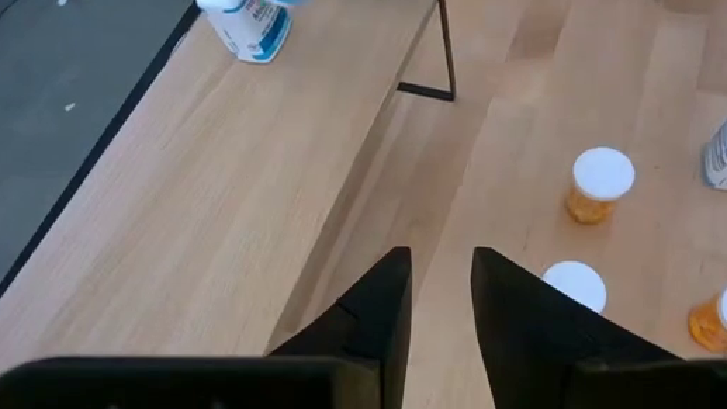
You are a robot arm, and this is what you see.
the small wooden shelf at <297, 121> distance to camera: 12.9in
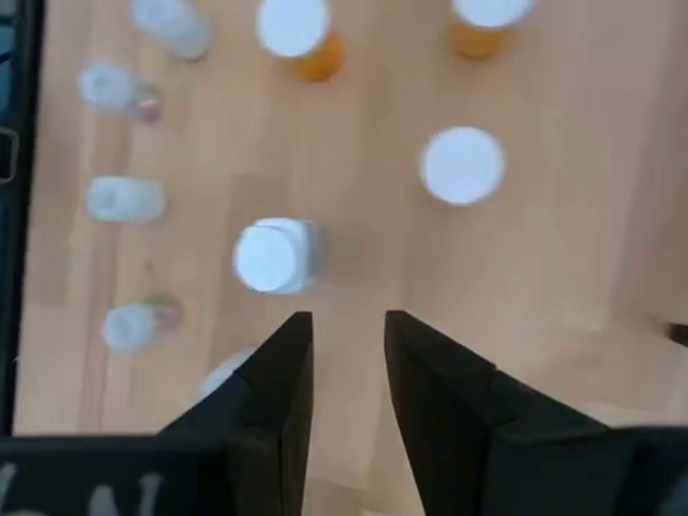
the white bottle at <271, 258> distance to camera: 10.9in
